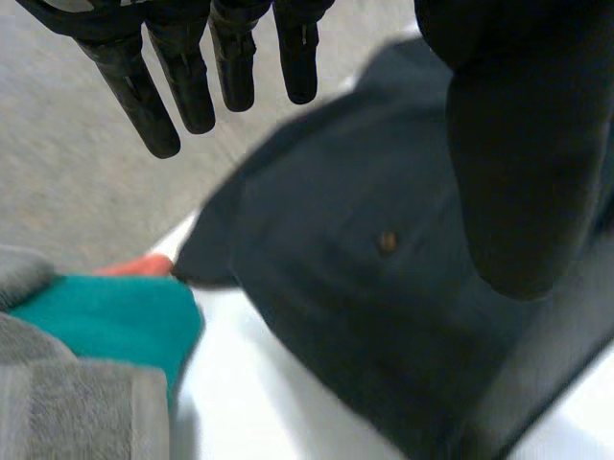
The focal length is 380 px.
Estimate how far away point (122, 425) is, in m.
0.192
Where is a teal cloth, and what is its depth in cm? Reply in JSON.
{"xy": [106, 320], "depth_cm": 27.5}
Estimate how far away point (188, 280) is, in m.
0.397
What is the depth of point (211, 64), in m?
0.652
